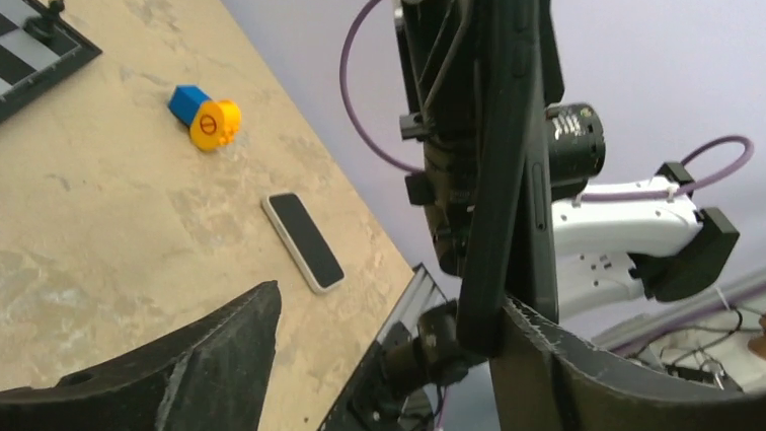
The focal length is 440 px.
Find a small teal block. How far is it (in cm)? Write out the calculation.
Position in the image: (188, 98)
Edges: (175, 116), (197, 87)
Apparent span = sqrt((197 - 175)**2 + (116 - 87)**2) = 36 px
True span ~ 4.3 cm
Depth = focal length * true span / apparent span = 440 * 4.3 / 36 = 52.6 cm
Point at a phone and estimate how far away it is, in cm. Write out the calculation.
Position in the image: (314, 257)
Edges: (276, 195), (333, 289)
Apparent span = sqrt((333 - 276)**2 + (289 - 195)**2) = 110 px
True span ~ 15.0 cm
Depth = focal length * true span / apparent span = 440 * 15.0 / 110 = 60.0 cm
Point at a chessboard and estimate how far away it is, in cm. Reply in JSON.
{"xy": [18, 64], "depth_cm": 38.0}
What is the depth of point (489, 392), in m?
0.815
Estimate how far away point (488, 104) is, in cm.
12.8
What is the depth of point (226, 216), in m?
0.516
